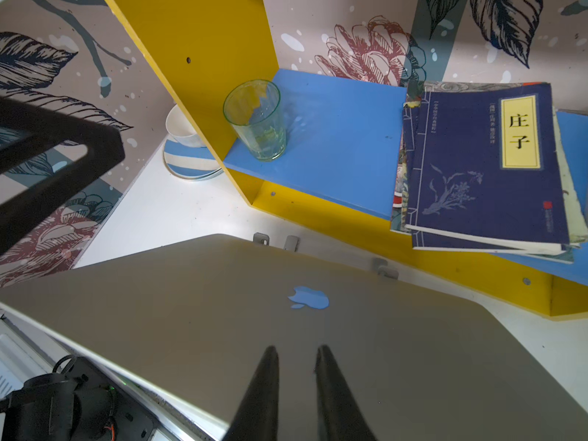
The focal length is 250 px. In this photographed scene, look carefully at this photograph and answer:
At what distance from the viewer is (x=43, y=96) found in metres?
0.471

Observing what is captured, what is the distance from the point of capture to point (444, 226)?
0.832 feet

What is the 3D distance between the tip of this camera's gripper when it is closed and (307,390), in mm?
20

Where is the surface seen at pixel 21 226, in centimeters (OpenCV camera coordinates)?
(-10.4, 0.2, 9.5)

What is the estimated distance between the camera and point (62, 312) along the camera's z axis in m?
0.128

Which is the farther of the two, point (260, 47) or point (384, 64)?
point (384, 64)

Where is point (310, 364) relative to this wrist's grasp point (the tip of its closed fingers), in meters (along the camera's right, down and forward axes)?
(0.007, 0.017, 0.027)

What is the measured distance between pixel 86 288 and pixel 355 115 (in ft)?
1.176

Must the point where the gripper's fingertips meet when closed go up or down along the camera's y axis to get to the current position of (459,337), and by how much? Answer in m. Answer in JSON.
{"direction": "down", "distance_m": 0.030}

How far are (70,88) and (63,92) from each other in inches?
0.60

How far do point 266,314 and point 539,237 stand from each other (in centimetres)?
24.9

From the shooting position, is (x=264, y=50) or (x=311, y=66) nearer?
(x=264, y=50)

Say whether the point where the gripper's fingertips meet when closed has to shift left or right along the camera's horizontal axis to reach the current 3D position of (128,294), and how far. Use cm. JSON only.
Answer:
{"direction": "left", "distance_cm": 10.3}

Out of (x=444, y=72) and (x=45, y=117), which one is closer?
(x=45, y=117)

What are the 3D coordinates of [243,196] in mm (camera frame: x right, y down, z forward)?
(-97, -43, 478)

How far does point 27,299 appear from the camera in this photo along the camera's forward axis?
133mm

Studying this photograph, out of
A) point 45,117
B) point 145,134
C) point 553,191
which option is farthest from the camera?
point 145,134

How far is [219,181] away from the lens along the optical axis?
552 millimetres

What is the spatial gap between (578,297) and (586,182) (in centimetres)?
13.7

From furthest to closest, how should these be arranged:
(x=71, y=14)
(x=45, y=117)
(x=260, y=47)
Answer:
(x=71, y=14) → (x=260, y=47) → (x=45, y=117)

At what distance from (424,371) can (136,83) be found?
2.504 feet

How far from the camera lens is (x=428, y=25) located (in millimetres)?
493

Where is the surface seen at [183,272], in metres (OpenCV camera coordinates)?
(-0.088, 0.039, 0.200)

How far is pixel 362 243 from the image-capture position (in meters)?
0.431

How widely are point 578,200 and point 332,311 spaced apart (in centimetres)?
28.7

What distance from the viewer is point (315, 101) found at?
0.395 m

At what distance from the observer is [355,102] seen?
37.8 centimetres
